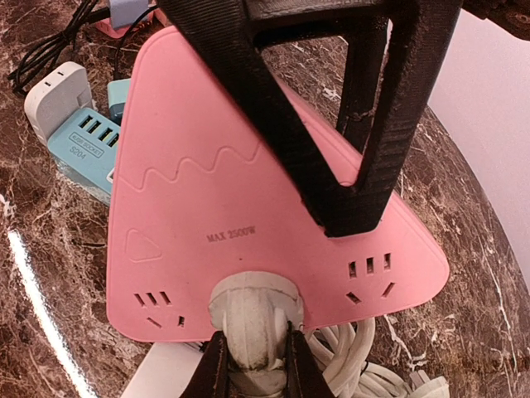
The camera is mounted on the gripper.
If the image is split into two equal columns numbered 0 and 1 from the right, which holds the teal power strip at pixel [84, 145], column 1 or column 0? -> Column 1
If the robot's leftward approach in the camera view was meant to end in line with the teal power strip, which error did it make, stopped short or overshot? -> Stopped short
To get the grey-white adapter closer to the gripper, should someone slide it right or left in the camera image? -> Right
Want the grey-white adapter farther from the image centre? Push it from which side, left or right? -> Right
